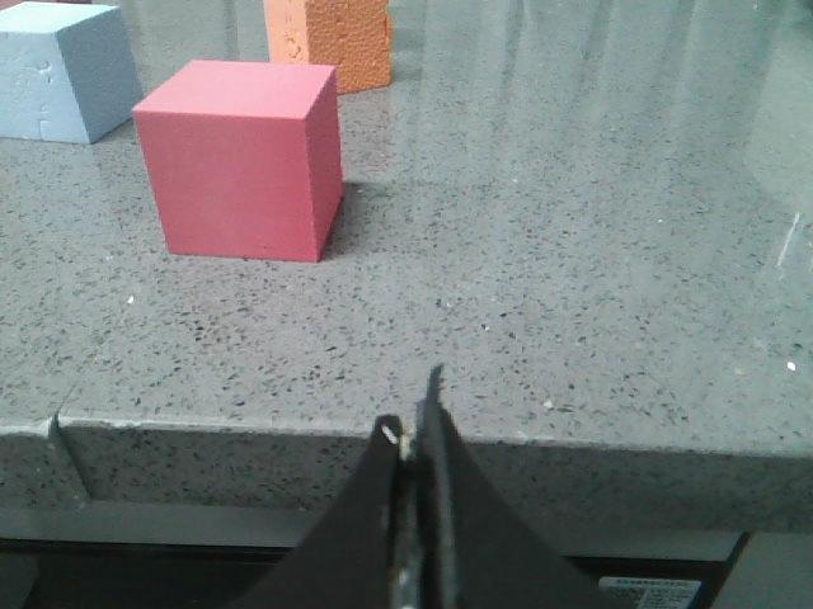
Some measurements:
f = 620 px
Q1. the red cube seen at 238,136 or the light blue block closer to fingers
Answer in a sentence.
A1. Out of the red cube seen at 238,136 and the light blue block, the TCP is closer to the red cube.

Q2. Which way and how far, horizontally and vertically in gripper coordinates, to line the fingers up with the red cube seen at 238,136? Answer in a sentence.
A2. The in-plane displacement from the gripper axis to the red cube seen at 238,136 amounts to 6.2 cm to the left and 4.4 cm up.

